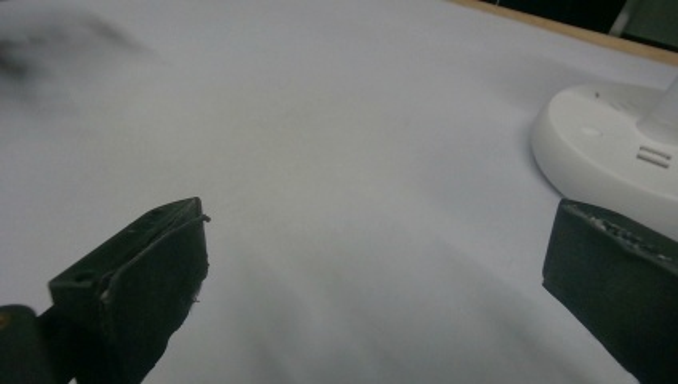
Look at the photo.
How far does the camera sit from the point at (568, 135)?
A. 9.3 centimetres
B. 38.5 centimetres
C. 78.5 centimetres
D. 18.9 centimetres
D
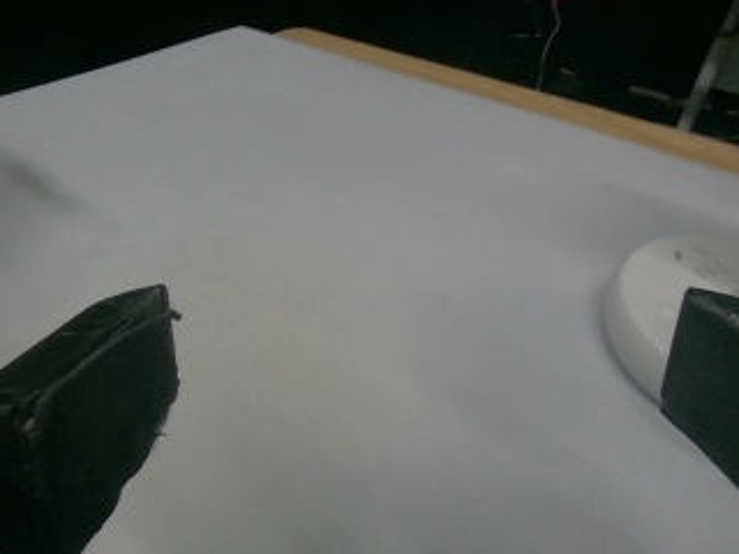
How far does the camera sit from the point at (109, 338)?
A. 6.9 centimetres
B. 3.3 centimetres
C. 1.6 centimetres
A
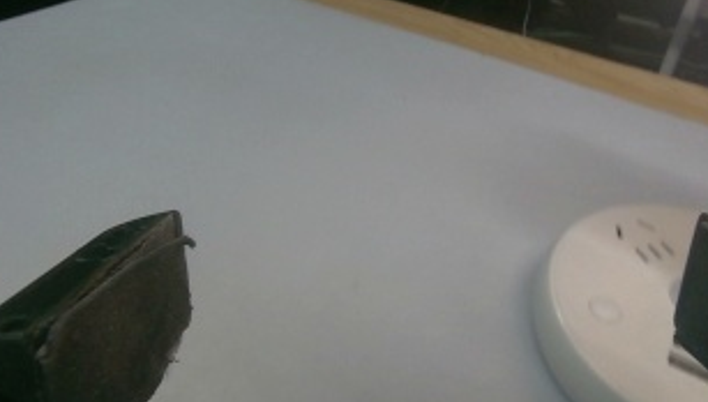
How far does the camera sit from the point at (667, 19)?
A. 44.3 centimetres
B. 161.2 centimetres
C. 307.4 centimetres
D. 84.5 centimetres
B
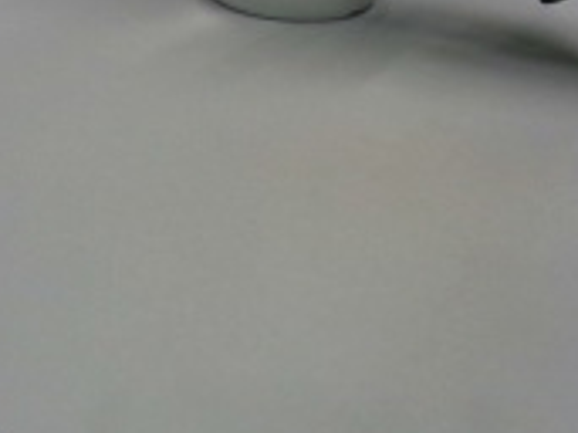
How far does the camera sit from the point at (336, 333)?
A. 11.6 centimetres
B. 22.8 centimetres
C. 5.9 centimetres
B
